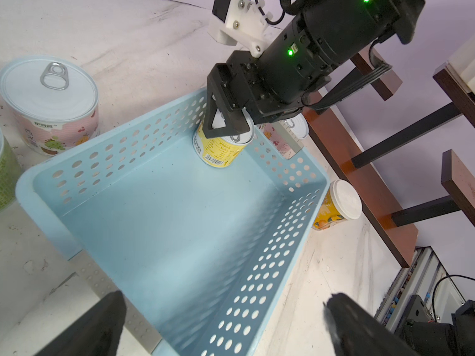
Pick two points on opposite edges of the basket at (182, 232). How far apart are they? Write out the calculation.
Physical size: about 20.9 cm
Edges: (117, 127), (275, 305)
Size in the image = sqrt((275 - 117)^2 + (305 - 127)^2) = 238 px
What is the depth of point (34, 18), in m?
0.285
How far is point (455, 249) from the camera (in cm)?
55.0
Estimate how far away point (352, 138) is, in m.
0.588
